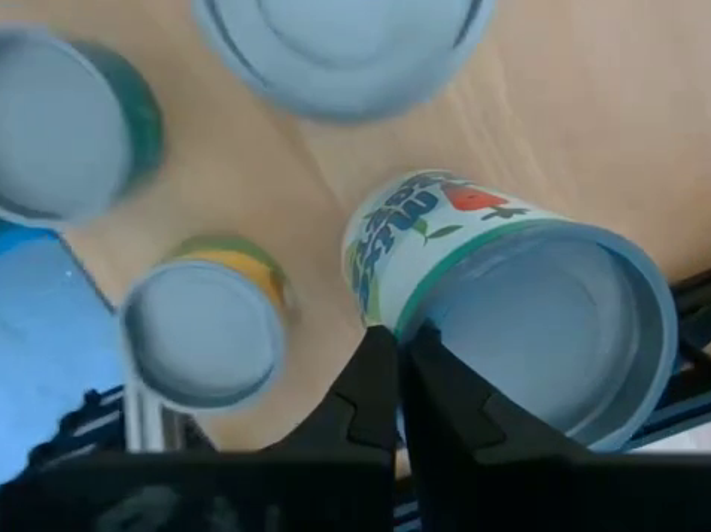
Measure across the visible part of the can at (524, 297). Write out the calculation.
Actual span ≈ 9.4 cm
Opposite edges: (361, 207), (668, 376)
Apparent span = √((668 - 361)² + (376 - 207)²) = 350 px
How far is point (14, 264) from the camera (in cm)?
108.0
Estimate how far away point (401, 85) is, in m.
0.106
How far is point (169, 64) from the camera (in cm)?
18.0
